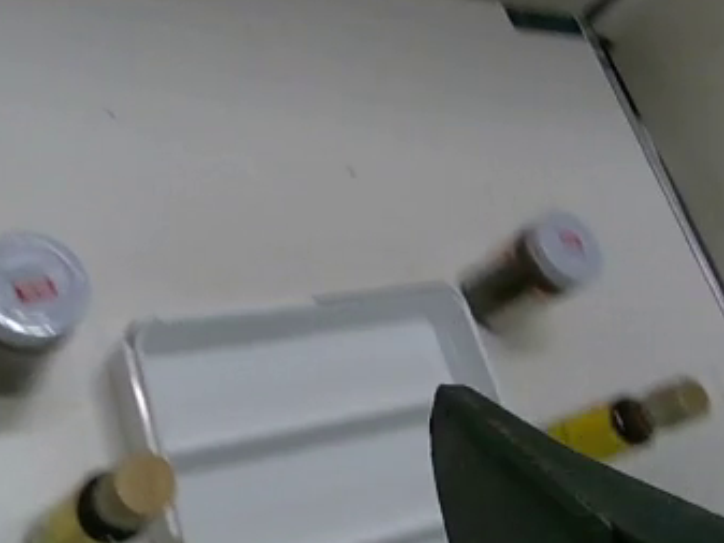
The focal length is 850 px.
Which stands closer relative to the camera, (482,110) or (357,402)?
(357,402)

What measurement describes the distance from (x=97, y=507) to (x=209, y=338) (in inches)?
7.90

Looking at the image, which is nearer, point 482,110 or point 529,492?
point 529,492

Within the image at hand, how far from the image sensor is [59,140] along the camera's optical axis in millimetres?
573

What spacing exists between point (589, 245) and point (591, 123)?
0.291 meters

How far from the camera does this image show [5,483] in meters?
0.451

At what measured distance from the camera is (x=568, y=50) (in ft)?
3.159

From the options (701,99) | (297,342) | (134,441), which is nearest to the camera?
(134,441)

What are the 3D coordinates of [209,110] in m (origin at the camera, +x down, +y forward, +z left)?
(-0.127, 0.660, 0.120)

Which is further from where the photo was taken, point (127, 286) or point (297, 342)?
point (297, 342)

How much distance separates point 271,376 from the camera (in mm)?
571

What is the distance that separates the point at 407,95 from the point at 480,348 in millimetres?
267

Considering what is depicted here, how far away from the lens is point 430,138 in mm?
781

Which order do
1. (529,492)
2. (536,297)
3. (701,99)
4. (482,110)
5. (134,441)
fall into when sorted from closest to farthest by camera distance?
(529,492) → (134,441) → (536,297) → (482,110) → (701,99)

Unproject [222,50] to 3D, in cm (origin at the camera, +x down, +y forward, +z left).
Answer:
(-18.3, 69.6, 11.6)

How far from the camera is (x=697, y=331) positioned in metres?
0.853

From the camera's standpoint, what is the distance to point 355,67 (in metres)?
0.771

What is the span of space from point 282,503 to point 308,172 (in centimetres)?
27.2

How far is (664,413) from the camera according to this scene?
562 millimetres

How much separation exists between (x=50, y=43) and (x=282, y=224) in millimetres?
220

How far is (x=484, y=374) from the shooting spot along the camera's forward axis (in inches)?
25.25

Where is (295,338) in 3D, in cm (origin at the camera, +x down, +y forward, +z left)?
(4.7, 59.5, 4.8)

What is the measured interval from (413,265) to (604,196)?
27.0 cm
